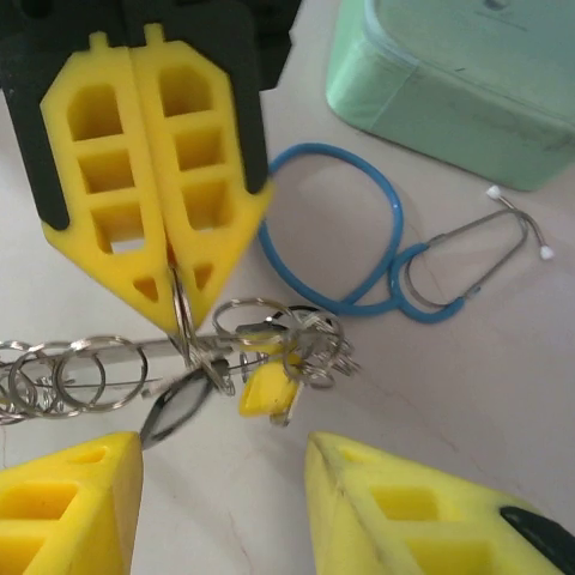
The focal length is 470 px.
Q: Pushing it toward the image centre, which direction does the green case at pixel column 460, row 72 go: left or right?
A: left
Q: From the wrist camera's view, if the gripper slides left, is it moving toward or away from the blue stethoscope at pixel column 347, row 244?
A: away from
